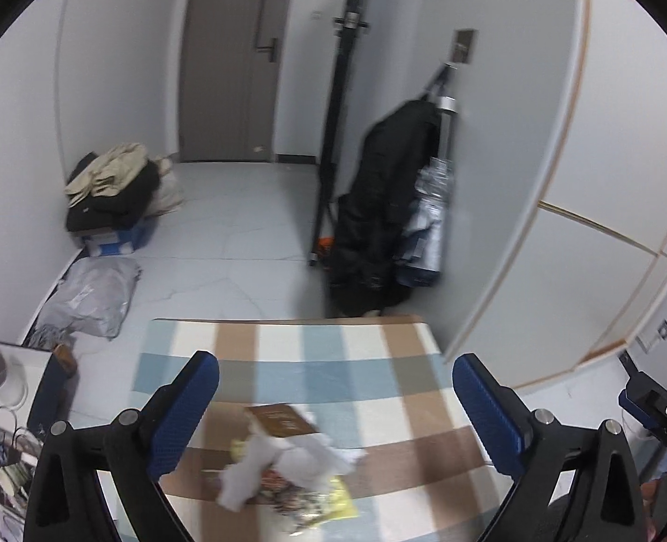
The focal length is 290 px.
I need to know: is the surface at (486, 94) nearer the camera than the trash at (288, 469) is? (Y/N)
N
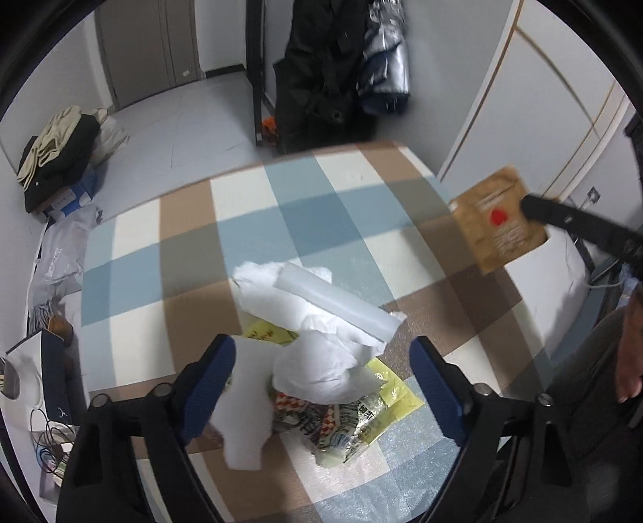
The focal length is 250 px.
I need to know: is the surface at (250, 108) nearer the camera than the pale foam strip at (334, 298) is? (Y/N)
N
